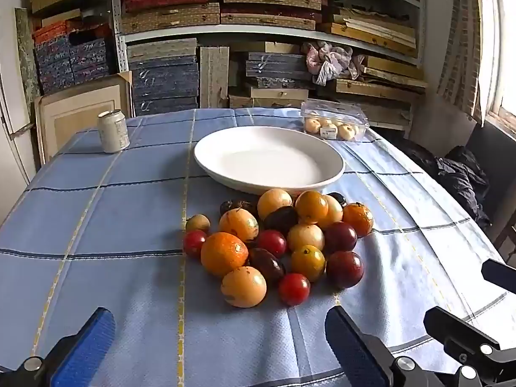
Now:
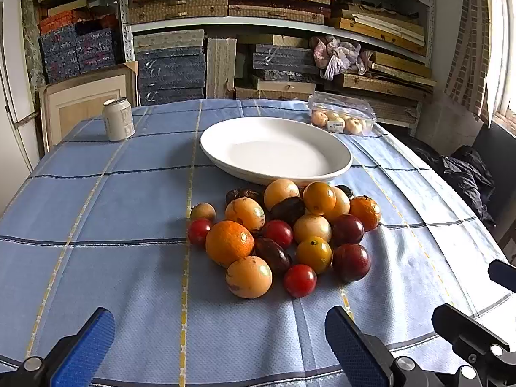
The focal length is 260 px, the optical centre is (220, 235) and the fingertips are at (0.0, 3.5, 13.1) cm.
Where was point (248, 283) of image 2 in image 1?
[242, 292]
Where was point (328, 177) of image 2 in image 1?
[321, 185]
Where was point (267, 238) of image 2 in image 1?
[260, 248]
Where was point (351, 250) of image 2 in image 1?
[344, 257]
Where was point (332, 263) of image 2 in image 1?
[325, 270]
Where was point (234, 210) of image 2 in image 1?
[228, 221]
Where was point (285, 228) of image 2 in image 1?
[278, 237]
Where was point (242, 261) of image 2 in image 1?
[236, 272]
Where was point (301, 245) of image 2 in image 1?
[294, 254]
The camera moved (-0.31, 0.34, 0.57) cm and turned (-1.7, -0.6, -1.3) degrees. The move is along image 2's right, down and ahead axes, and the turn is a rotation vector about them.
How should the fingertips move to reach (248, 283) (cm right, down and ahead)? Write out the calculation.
Same point in image 1: (242, 292)
Lens distortion: small
Without the rotation = (242, 292) rotated by (1.7, 0.6, 1.3) degrees = (243, 285)
Disparity in x = 243 - 248 = -5 px, too small to triangulate
Depth by eye ≈ 22.0 cm
Right of the camera = (x - centre x) * depth / focal length = (248 - 220) * 22.0 / 260 = 2.4 cm
Down from the camera = (y - centre y) * depth / focal length = (283 - 235) * 22.0 / 260 = 4.1 cm
Offset = (right, down, depth) - fingertips = (2.4, 4.1, 22.0) - (0.0, 3.5, 13.1) = (2.4, 0.6, 8.9) cm
Would closing now pinch that exact spot? no
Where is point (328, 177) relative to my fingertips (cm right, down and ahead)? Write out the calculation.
Same point in image 1: (321, 185)
Lens distortion: small
Without the rotation = (321, 185) rotated by (1.7, 0.6, 1.3) degrees = (326, 179)
Disparity in x = 326 - 328 = -2 px, too small to triangulate
Depth by eye ≈ 32.3 cm
Right of the camera ≈ 14.5 cm
Down from the camera ≈ -7.9 cm
Offset = (right, down, depth) - fingertips = (14.5, -7.9, 32.3) - (0.0, 3.5, 13.1) = (14.5, -11.4, 19.2) cm
Would closing now pinch that exact spot? no
